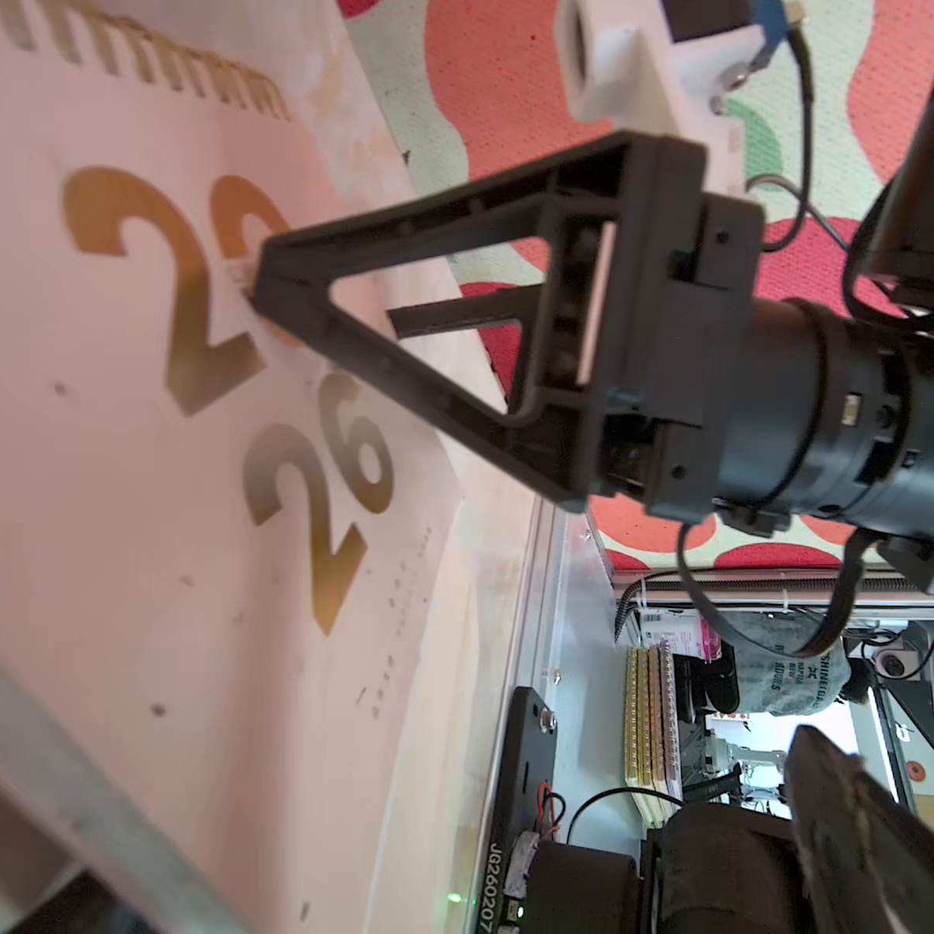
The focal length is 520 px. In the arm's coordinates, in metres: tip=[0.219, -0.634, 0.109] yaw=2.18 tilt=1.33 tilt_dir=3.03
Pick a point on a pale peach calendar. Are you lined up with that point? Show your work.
Pale peach calendar: at (22, 157)
Going straight down, the gripper lands at: (518, 752)
Error right in the image ≈ -0.073 m
Error up in the image ≈ 0.077 m
Image right, in the arm's axes = (cos(yaw), sin(yaw)) = (cos(2.18), sin(2.18)) = (-0.572, 0.820)
Image up, in the arm's axes = (-sin(yaw), cos(yaw)) = (-0.820, -0.572)
Move = error right · image right + error up · image up = -0.073 · (-0.572, 0.820) + 0.077 · (-0.820, -0.572) = (-0.021, -0.104) m
Goal = tip + move = (0.219, -0.634) + (-0.021, -0.104) = (0.198, -0.738) m
Distance to move = √((-0.021)² + (-0.104)²) = 0.106 m
Lined up (within 0.02 m)? 0.106 ≥ 0.02, so no
